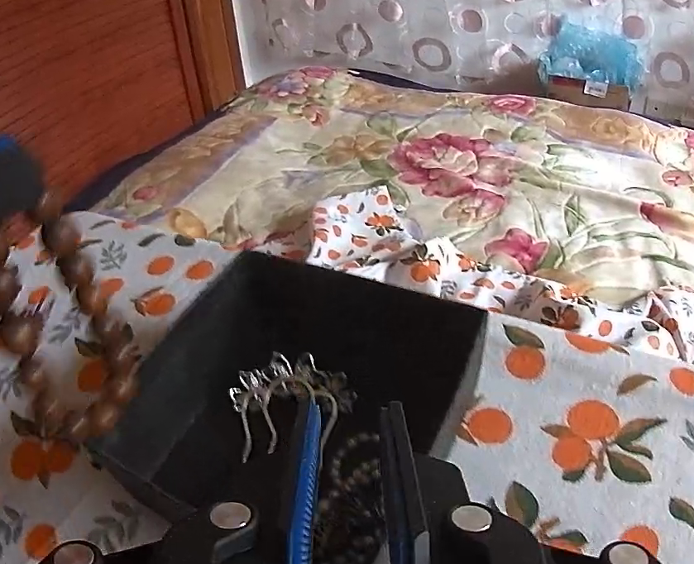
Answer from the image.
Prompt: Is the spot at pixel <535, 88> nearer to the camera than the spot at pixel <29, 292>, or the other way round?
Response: The spot at pixel <29, 292>.

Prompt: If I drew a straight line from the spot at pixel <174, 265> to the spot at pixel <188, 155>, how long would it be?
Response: Approximately 0.750 m.

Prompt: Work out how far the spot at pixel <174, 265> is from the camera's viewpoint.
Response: Approximately 0.348 m.

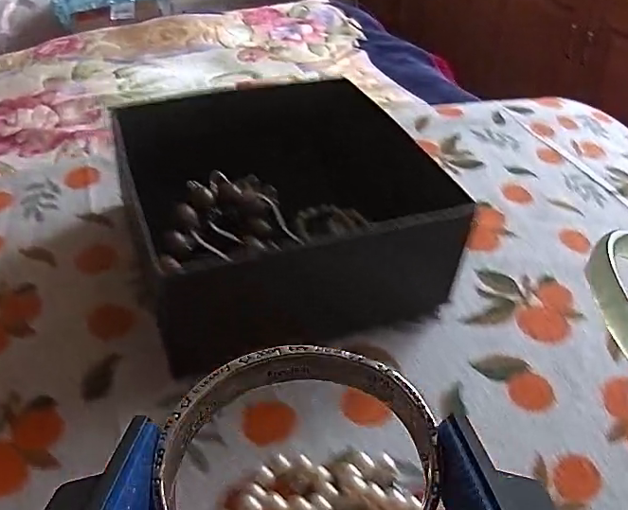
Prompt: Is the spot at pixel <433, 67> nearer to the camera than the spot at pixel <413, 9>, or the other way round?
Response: The spot at pixel <433, 67>.

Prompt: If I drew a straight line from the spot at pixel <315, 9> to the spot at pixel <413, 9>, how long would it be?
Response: Approximately 0.699 m.

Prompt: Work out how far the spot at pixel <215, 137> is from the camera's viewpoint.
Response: Approximately 0.291 m.

